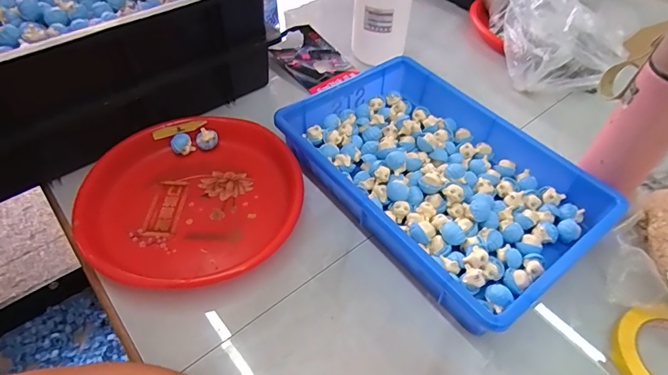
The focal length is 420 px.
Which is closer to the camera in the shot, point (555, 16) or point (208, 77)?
point (208, 77)

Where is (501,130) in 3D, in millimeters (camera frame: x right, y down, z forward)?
(221, -75, 554)

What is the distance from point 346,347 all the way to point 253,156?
27.3 centimetres

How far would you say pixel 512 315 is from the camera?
37.9 centimetres

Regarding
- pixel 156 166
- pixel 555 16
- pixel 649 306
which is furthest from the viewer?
pixel 555 16

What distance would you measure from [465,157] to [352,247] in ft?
0.665

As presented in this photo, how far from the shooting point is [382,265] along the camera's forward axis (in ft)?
1.541

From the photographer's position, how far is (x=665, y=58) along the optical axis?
39.1 centimetres

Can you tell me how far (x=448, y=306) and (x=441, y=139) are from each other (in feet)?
0.801

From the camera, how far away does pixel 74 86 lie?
466 mm

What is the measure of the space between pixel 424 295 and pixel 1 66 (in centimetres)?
47.9

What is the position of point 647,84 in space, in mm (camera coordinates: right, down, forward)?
(309, -101, 413)

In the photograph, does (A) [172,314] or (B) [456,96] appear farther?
(B) [456,96]

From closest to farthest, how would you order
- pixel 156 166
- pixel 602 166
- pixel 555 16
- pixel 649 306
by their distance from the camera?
pixel 649 306 → pixel 602 166 → pixel 156 166 → pixel 555 16

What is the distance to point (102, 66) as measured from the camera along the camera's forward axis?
0.470m

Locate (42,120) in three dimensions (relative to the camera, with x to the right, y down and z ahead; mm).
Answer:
(-324, -74, 466)

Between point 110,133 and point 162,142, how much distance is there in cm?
6.3

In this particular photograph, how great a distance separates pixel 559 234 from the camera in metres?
0.483

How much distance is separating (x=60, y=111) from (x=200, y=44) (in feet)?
0.591

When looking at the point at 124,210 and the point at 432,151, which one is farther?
the point at 432,151

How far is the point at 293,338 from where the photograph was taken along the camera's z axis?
41.9cm

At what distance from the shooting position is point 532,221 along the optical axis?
1.623 feet

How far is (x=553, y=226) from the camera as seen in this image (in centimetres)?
49.0
